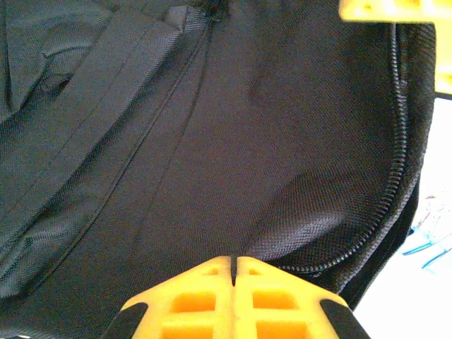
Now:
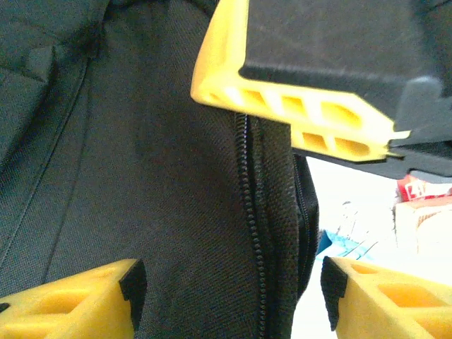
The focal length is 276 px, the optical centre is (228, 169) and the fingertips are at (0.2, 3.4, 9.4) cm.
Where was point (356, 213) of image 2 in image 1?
[441, 209]
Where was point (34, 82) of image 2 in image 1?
[173, 29]
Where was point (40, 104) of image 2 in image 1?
[173, 49]
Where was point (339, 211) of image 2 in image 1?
[422, 205]
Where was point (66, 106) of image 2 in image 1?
[186, 59]
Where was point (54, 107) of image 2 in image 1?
[179, 57]
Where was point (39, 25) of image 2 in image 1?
out of view
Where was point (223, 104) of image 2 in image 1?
[374, 15]
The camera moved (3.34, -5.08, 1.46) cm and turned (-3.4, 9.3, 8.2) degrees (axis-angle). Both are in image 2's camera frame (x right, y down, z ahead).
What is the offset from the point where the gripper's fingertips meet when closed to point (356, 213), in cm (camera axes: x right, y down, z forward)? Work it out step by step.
Match in image 1: (441, 209)
Lens distortion: small
With the camera's turn undone = (441, 209) rotated by (3.4, -9.3, -8.2) degrees = (378, 165)
Disparity in y = 165 - 213 = -48 px
Pixels from centre = 165 - 169 = -4 px
Depth = (focal length * move down - pixels from centre * move ahead) / disparity = (276 * (-5.08) - (-4) * 1.46) / (-48) = (-1402.08 - (-5.84)) / (-48) = -1396.24 / (-48) = 29.1 cm
Right of the camera = (x - centre x) * depth / focal length = (356 - 228) * 29.1 / 276 = 13.5 cm
Down from the camera = (y - centre y) * depth / focal length = (213 - 169) * 29.1 / 276 = 4.6 cm
From the fingertips = (right, down, depth) - fingertips = (13.5, 4.6, 29.1) - (0.2, 3.4, 9.4) = (13.3, 1.2, 19.7) cm
Between the fingers? no
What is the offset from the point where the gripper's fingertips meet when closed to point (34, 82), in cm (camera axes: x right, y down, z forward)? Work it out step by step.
Match in image 1: (173, 29)
Lens distortion: small
With the camera's turn undone = (173, 29) rotated by (3.4, -9.3, -8.2) degrees = (99, 13)
Disparity in y = 13 - 82 = -69 px
Pixels from centre = 13 - 169 = -156 px
Depth = (focal length * move down - pixels from centre * move ahead) / disparity = (276 * (-5.08) - (-156) * 1.46) / (-69) = (-1402.08 - (-227.76)) / (-69) = -1174.32 / (-69) = 17.0 cm
Right of the camera: about -12.1 cm
Down from the camera: about -5.5 cm
From the fingertips = (right, down, depth) - fingertips = (-12.1, -5.5, 17.0) - (0.2, 3.4, 9.4) = (-12.3, -8.9, 7.6) cm
Between the fingers? no
